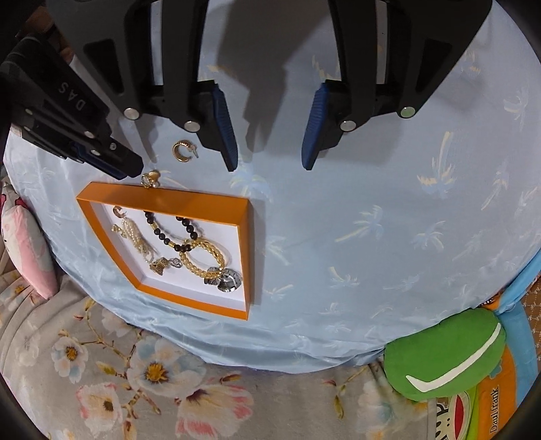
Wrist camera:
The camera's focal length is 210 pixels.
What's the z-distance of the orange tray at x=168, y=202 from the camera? 161 millimeters
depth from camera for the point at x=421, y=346 321 millimeters
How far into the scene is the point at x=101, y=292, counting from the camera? 409 millimeters
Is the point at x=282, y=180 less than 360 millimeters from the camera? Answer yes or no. Yes
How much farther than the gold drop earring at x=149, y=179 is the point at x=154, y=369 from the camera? 212 millimeters
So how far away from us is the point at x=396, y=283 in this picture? 225 millimeters
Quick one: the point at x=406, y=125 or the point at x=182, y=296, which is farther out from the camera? The point at x=182, y=296
